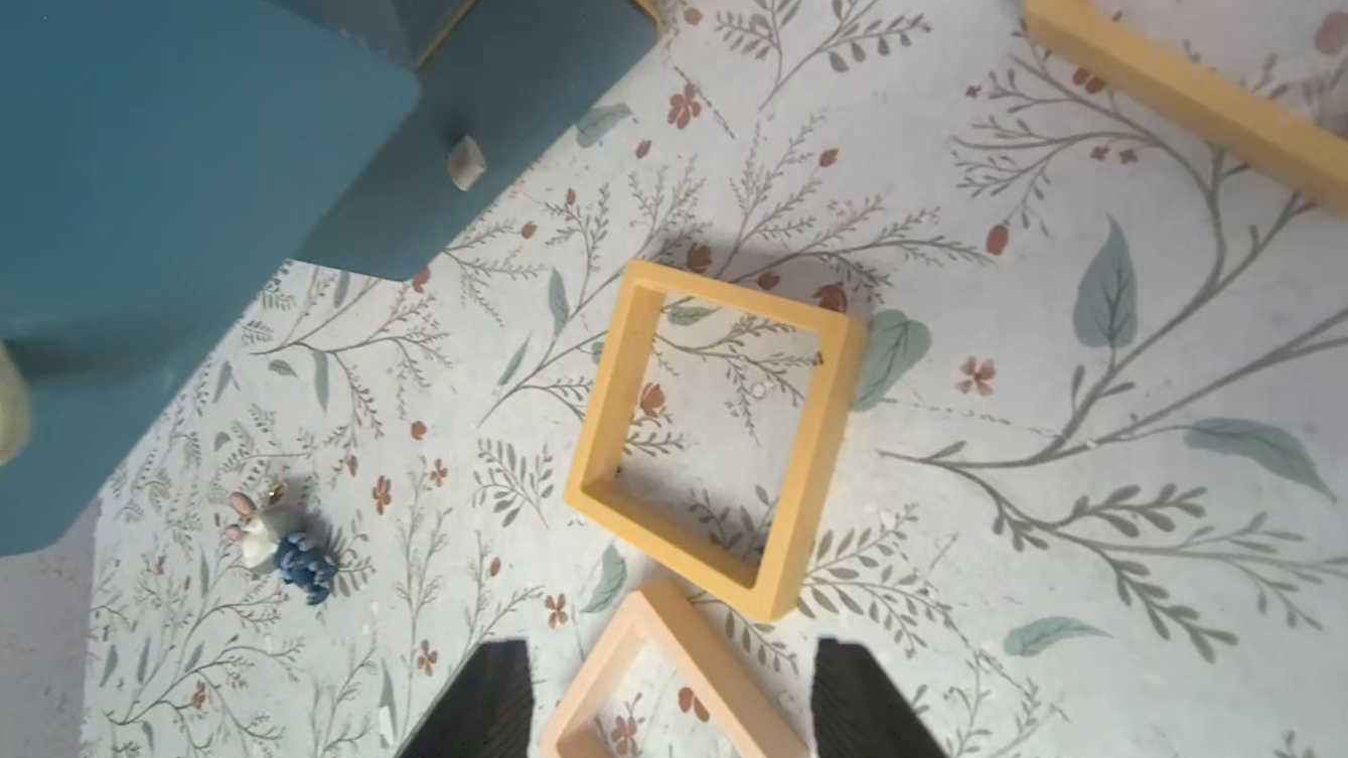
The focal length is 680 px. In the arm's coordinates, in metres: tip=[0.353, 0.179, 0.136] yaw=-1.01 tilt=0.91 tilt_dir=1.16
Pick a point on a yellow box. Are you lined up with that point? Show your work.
Yellow box: at (760, 587)
Going straight down, the gripper lands at: (931, 585)
Offset right in the image ≈ -0.045 m
Offset up in the image ≈ -0.002 m
Image right, in the arm's axes = (cos(yaw), sin(yaw)) = (cos(-1.01), sin(-1.01)) = (0.532, -0.847)
Image up, in the arm's axes = (-sin(yaw), cos(yaw)) = (0.847, 0.532)
Move = offset right × image right + offset up × image up = -0.045 × (0.532, -0.847) + (-0.002) × (0.847, 0.532) = (-0.026, 0.037) m
New position = tip + move = (0.353, 0.179) + (-0.026, 0.037) = (0.327, 0.216) m
Distance to move = √((-0.026)² + 0.037²) = 0.045 m
Lined up (within 0.02 m)? 0.045 ≥ 0.02, so no
